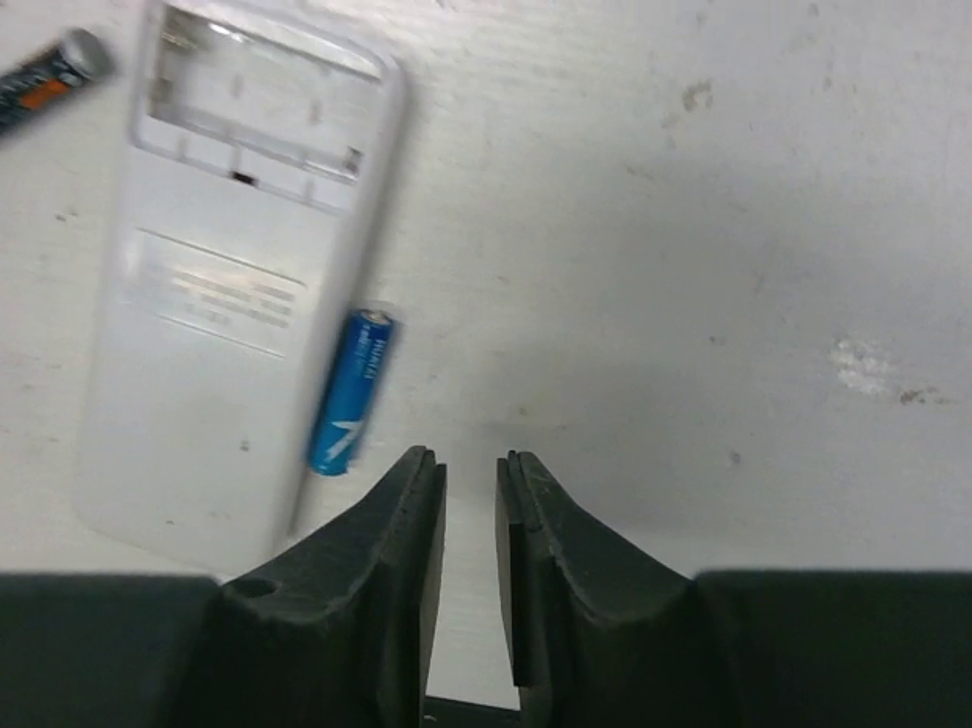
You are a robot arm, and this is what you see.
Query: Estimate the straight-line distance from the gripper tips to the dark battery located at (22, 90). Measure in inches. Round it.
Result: Distance is 5 inches.
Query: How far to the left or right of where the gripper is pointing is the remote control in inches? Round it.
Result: It's 2 inches left.
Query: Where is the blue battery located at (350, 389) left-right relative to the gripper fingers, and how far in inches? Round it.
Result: My estimate is 1 inch left.
